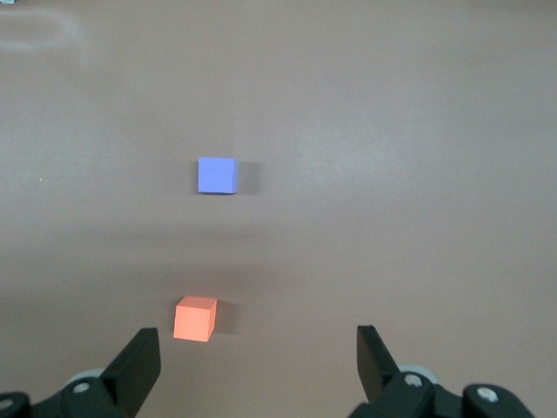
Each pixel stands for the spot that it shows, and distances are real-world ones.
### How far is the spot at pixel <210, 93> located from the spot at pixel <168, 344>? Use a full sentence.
Measured in 3D, the distance from the spot at pixel <210, 93> to the spot at pixel <168, 344> is 0.491 meters.

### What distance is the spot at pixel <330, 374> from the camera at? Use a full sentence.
The spot at pixel <330, 374> is at a depth of 0.660 meters.

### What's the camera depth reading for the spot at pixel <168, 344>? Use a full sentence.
The range from the camera to the spot at pixel <168, 344> is 0.662 meters.

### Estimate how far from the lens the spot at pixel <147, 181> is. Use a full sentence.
The depth of the spot at pixel <147, 181> is 0.638 meters.

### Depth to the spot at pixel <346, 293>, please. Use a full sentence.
The camera is separated from the spot at pixel <346, 293> by 0.648 meters.

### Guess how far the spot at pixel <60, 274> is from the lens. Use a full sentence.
As far as I can tell, the spot at pixel <60, 274> is 0.654 meters from the camera.

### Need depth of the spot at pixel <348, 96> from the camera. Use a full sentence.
The picture puts the spot at pixel <348, 96> at a depth of 0.618 meters.

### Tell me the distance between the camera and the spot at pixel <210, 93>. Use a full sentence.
From the viewpoint of this photo, the spot at pixel <210, 93> is 0.622 meters away.

